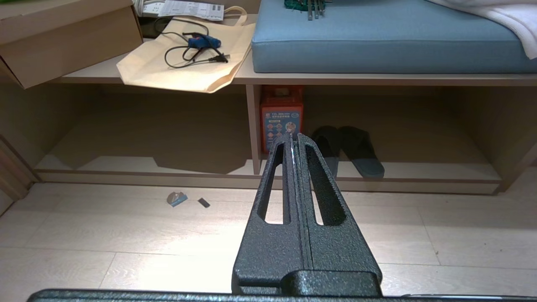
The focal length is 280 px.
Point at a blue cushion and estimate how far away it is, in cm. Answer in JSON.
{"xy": [375, 36], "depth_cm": 63.2}
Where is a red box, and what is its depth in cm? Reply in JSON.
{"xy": [282, 105], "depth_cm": 86.9}
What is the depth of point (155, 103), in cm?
120.7
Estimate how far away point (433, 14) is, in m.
0.697
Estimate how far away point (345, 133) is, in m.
1.013
